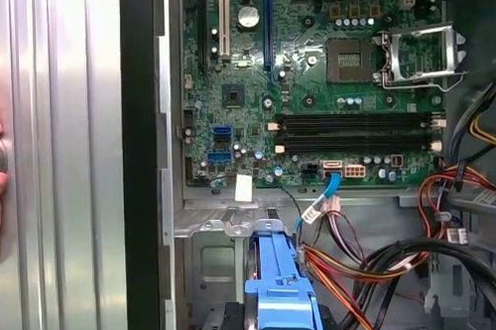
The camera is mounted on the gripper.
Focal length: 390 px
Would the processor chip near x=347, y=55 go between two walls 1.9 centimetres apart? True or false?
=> False
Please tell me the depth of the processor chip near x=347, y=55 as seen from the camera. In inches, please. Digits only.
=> 14.4
